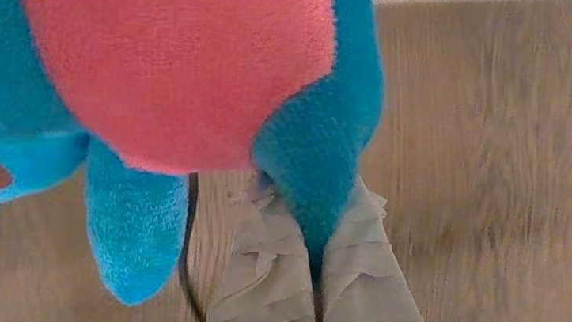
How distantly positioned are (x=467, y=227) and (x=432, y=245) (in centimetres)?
5.1

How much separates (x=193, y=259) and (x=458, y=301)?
35.2 cm

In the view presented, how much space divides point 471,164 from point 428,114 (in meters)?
0.089

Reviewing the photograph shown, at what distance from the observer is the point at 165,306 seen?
1.758ft

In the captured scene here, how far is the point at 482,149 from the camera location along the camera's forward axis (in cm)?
62.2

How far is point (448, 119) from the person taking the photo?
597 millimetres

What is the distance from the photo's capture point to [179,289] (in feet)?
1.752

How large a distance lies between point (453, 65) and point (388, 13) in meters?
0.099

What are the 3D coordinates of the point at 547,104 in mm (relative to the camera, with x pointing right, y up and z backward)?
(308, 66, -636)

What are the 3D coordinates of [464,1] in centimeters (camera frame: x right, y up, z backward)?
(18.7, 16.7, -56.9)

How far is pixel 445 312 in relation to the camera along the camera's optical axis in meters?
0.662

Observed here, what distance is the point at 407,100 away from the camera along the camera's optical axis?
22.62 inches

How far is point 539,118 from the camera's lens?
637 mm

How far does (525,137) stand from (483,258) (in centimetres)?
15.7

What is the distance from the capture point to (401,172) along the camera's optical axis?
594 mm

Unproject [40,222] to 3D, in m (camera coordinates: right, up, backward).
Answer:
(-0.236, -0.059, -0.477)

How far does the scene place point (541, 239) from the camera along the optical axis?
2.246 ft

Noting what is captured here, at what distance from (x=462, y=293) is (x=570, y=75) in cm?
29.3
